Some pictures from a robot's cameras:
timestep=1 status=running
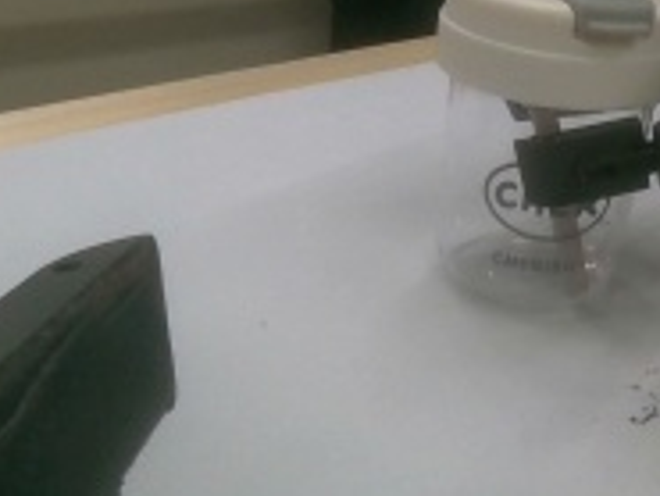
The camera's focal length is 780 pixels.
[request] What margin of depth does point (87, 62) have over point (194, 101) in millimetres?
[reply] ~1098 mm
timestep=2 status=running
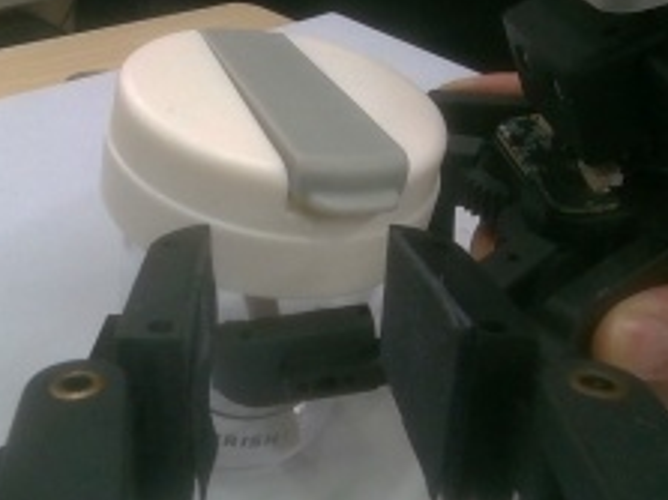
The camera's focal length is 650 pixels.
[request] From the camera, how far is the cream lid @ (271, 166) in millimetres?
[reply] ~126 mm
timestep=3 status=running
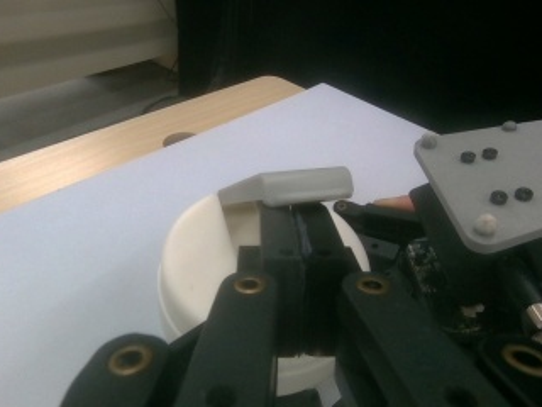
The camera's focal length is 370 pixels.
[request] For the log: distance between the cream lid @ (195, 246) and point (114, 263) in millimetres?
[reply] ~169 mm
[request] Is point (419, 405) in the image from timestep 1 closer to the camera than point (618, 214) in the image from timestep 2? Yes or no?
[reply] No
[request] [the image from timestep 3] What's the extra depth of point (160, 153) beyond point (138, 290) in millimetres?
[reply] ~122 mm
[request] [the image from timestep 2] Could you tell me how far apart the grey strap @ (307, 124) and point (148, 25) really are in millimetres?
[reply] ~456 mm
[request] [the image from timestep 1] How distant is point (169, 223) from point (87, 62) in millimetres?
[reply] ~1385 mm
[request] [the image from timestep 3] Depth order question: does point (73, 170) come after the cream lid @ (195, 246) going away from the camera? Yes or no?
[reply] Yes
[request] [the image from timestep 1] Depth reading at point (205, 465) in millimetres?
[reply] ~223 mm
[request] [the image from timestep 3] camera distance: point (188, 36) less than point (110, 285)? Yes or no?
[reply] No
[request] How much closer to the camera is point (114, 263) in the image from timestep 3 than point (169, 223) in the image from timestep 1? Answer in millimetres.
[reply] 76 mm
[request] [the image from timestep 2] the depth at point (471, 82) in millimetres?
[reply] ~214 mm
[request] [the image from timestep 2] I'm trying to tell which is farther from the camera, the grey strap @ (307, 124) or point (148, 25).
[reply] Point (148, 25)
